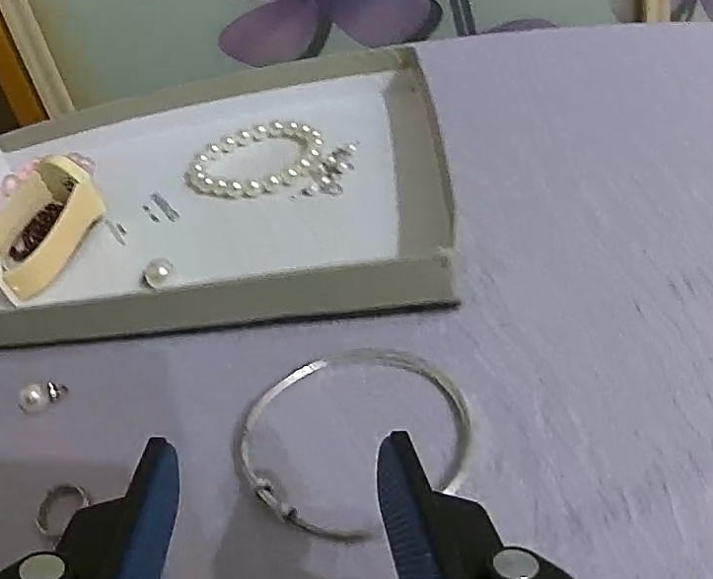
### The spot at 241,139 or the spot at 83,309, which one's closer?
the spot at 83,309

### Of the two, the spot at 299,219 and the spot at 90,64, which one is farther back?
the spot at 90,64

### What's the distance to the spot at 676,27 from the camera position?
0.383 m

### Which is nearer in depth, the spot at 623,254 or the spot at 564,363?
the spot at 564,363

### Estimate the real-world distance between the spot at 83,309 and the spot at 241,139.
0.150 m

